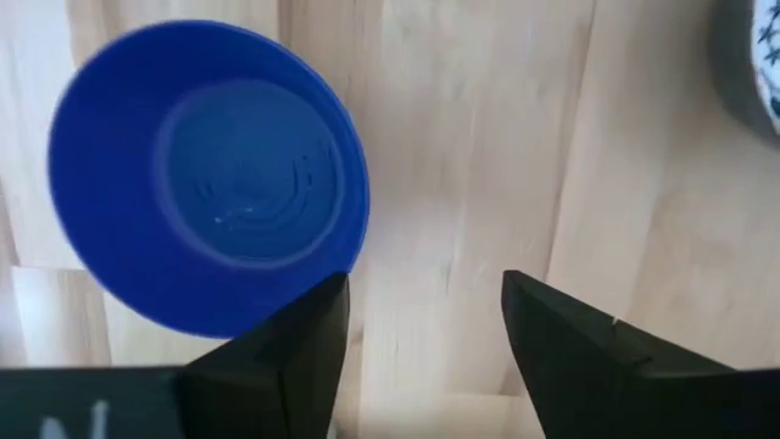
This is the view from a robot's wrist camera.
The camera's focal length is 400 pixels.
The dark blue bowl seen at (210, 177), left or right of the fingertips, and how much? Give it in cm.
My estimate is 9.7 cm to the left.
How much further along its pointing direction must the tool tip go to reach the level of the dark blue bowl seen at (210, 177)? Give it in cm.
Something like 8.6 cm.
